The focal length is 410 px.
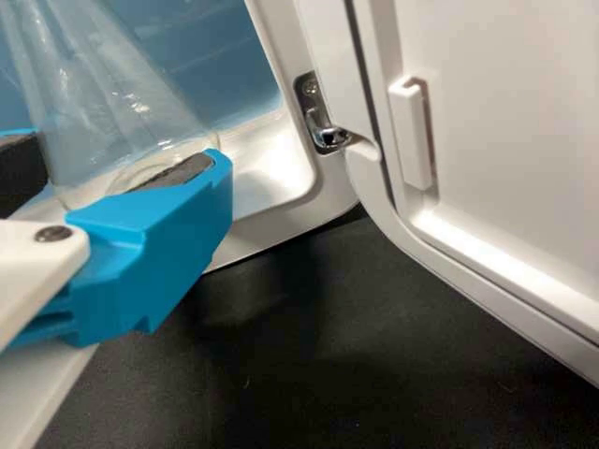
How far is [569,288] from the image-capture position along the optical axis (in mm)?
104

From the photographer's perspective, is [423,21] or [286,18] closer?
[423,21]

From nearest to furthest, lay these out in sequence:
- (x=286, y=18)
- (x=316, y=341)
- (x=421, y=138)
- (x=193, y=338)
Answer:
(x=421, y=138)
(x=286, y=18)
(x=316, y=341)
(x=193, y=338)

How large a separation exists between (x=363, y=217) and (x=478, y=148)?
3.85 inches

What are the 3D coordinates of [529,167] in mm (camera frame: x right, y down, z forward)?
(53, -13, 93)

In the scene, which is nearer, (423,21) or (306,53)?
(423,21)

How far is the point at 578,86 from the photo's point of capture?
0.238ft

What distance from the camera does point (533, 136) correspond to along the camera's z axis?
0.087 metres

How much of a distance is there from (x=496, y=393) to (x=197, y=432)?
0.345 ft

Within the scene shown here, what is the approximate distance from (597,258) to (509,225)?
22mm

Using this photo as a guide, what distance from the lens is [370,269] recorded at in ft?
0.575

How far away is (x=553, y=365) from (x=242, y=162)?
164 millimetres

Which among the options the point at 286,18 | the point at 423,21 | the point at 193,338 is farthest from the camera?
the point at 193,338

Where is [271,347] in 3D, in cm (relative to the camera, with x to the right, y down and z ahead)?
(-1.0, 5.0, 16.7)

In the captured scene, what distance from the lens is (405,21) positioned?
0.319 ft

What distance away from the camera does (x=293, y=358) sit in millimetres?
160

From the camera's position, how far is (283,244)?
7.96 inches

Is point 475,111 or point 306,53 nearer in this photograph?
point 475,111

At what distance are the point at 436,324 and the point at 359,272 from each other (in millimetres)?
39

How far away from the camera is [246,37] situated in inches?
8.57

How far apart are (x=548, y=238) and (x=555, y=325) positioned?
0.089 feet

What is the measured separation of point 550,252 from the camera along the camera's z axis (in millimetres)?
103

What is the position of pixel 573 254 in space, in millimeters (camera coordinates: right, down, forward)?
(66, 7, 98)
